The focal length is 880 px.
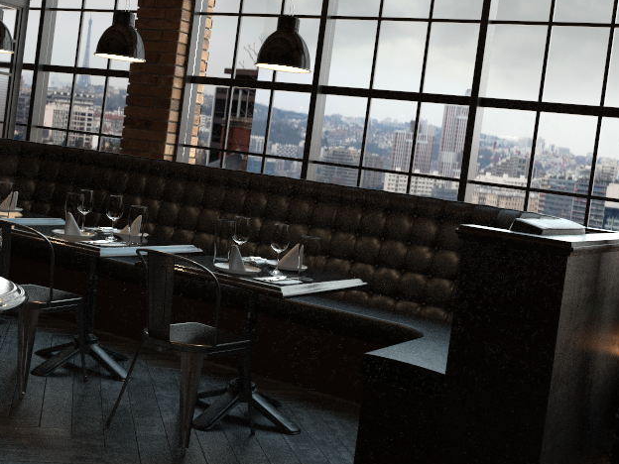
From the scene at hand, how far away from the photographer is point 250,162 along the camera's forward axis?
6787mm

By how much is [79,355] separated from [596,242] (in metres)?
3.11

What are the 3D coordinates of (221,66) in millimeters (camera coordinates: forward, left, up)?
(6924, 698, 1313)

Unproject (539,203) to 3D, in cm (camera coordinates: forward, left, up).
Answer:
(567, -148, 18)

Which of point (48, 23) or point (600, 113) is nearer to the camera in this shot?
point (600, 113)

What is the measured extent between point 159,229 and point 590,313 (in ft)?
11.2

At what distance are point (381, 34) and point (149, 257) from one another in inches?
118

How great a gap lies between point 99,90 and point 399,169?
9.65ft

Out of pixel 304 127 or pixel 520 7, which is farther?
pixel 304 127

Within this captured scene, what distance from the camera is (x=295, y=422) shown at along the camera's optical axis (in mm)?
4545

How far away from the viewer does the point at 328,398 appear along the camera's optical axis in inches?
201

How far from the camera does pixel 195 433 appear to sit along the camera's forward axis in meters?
4.18

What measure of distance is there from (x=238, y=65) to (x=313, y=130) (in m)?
0.91

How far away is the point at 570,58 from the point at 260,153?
241cm

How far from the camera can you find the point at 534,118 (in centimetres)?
568

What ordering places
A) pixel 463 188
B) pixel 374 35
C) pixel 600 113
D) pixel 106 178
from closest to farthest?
pixel 600 113
pixel 463 188
pixel 374 35
pixel 106 178

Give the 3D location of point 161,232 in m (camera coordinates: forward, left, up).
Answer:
(6.39, 1.08, 0.00)

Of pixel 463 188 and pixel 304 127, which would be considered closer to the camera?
pixel 463 188

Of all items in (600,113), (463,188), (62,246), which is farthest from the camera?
(463,188)

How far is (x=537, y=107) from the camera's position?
5653mm

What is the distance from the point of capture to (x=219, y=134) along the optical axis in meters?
6.94

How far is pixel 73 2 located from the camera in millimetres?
7734

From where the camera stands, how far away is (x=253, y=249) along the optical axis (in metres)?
5.99
